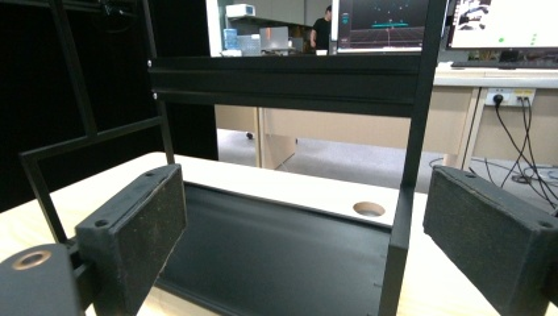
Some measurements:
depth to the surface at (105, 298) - 7 centimetres
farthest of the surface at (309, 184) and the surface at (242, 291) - the surface at (309, 184)
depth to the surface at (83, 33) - 122 centimetres
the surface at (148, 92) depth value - 143 centimetres
